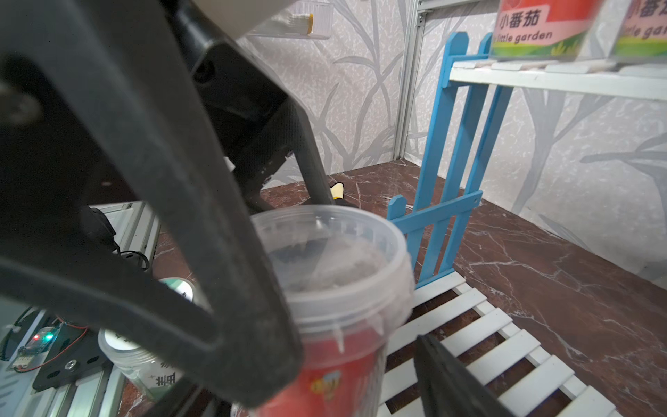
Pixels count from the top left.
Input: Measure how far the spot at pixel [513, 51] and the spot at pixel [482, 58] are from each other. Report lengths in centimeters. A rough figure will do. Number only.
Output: 3
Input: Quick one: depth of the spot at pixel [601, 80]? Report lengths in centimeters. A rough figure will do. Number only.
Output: 12
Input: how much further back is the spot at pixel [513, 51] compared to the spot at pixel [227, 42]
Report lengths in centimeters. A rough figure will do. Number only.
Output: 9
